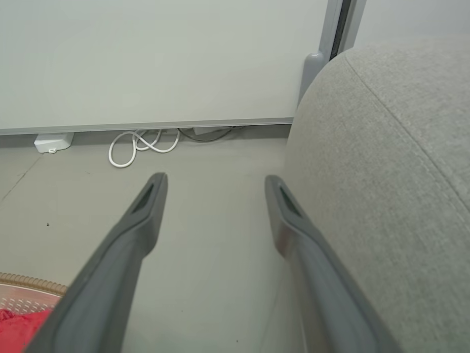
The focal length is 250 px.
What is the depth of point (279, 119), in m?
0.650
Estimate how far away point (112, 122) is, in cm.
66.6
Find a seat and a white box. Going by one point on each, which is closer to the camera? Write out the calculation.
Seat: pixel (427, 165), depth ≈ 13.7 cm
White box: pixel (52, 141), depth ≈ 71.3 cm
Compare the depths: 13.7 < 71.3
Answer: seat
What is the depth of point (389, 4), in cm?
46.4
